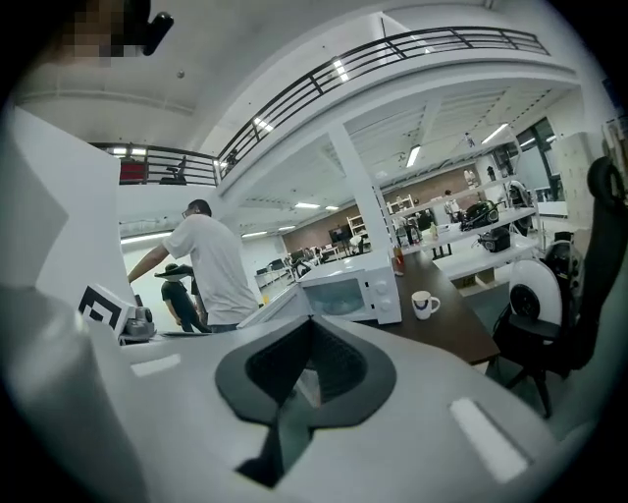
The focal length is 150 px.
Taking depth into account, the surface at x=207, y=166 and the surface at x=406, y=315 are 13.6 ft apart.
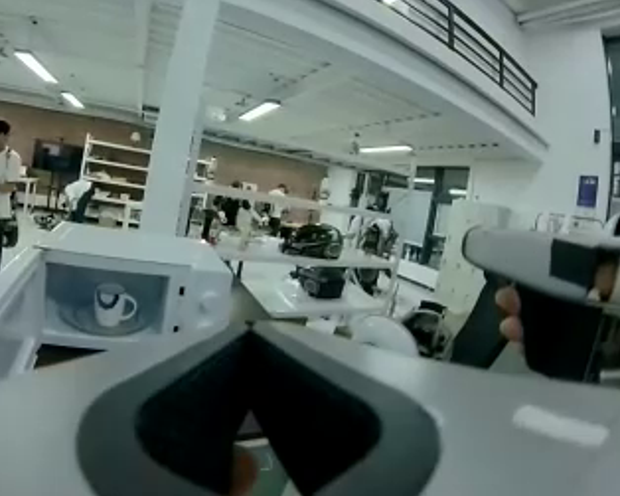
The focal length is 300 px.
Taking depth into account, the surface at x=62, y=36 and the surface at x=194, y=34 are 8.2 ft apart.
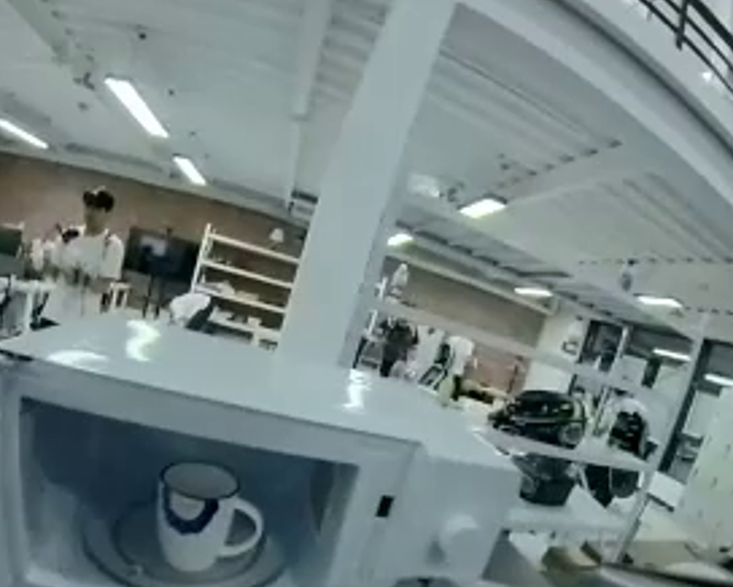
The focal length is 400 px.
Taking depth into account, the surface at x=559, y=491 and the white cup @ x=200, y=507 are 7.2 ft apart.
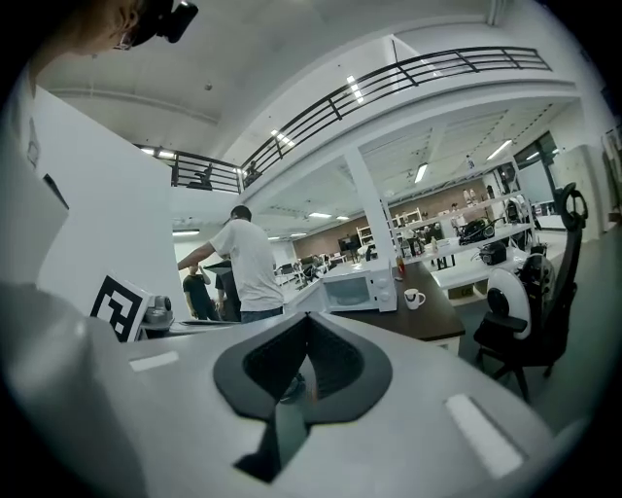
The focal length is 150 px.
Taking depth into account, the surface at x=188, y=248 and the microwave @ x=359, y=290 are 12.7 ft apart.
